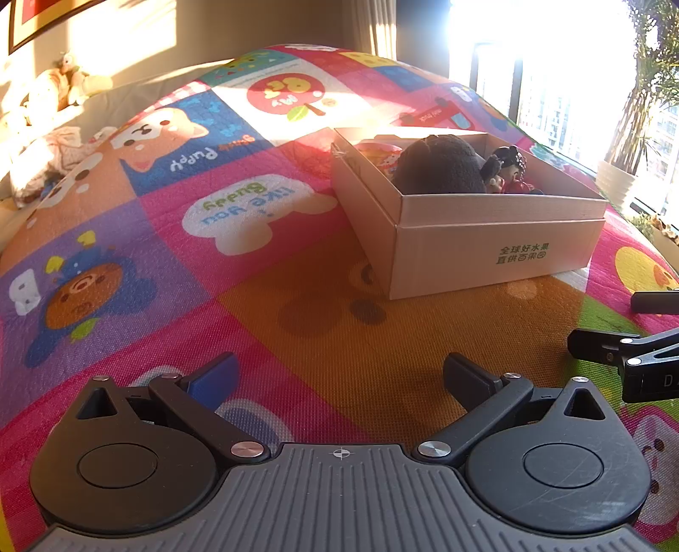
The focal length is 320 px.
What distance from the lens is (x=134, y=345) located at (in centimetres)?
16.1

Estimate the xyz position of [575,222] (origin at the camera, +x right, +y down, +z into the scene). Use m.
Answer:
(0.173, -0.043, 0.185)

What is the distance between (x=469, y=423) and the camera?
2.73 inches

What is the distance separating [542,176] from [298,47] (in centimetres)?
59.4

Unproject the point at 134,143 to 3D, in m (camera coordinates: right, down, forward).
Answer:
(-0.275, -0.183, 0.330)

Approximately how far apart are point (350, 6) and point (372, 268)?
1210 mm

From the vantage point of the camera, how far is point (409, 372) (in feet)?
0.505

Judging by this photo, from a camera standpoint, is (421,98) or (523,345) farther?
(421,98)

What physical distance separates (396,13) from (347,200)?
1.093m

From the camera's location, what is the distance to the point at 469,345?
6.54 inches

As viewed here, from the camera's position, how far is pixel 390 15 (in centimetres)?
80.0

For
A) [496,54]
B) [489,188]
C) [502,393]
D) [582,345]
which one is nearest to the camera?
[502,393]

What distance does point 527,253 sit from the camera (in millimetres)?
194

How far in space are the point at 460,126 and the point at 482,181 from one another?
40.4cm

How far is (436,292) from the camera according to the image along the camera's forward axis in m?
0.198

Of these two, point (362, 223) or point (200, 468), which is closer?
point (200, 468)

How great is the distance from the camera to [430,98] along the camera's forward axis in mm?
514

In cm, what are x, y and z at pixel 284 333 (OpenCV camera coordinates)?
(-3.2, 3.0, 17.6)

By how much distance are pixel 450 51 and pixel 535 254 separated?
1246 mm

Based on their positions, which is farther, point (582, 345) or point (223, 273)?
point (223, 273)

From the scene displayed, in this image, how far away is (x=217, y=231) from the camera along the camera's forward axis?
268 mm

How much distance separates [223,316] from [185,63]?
4.591ft

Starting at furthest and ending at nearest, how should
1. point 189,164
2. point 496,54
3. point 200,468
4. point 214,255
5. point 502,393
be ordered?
1. point 496,54
2. point 189,164
3. point 214,255
4. point 502,393
5. point 200,468
